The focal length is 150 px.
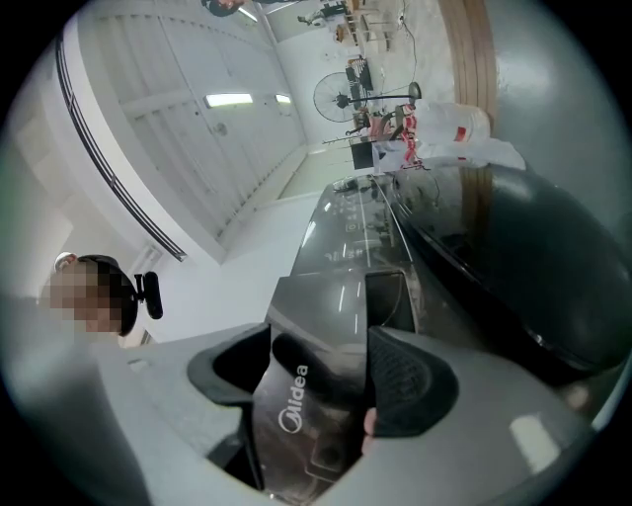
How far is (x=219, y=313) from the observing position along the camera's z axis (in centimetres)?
115.3

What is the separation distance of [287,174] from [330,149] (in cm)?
221.1

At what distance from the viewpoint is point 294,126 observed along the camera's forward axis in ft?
14.30

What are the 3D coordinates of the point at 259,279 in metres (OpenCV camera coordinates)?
(-0.535, 0.234, 1.293)

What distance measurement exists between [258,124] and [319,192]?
2.51m

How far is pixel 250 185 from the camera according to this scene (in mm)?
2493

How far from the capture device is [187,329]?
1121 mm

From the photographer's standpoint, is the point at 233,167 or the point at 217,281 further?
the point at 233,167

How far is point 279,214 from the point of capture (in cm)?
195.0

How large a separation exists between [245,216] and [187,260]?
124.7 centimetres

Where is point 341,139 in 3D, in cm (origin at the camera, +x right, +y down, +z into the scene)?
(55.9, -275.0, 307.3)

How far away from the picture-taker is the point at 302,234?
1.53 metres

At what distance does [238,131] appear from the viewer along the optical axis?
2.06 meters

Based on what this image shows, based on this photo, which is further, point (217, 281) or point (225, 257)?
point (225, 257)

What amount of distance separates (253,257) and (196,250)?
715mm

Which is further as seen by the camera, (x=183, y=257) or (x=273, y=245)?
(x=183, y=257)

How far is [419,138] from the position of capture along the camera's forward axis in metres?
0.64

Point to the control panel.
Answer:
(365,222)
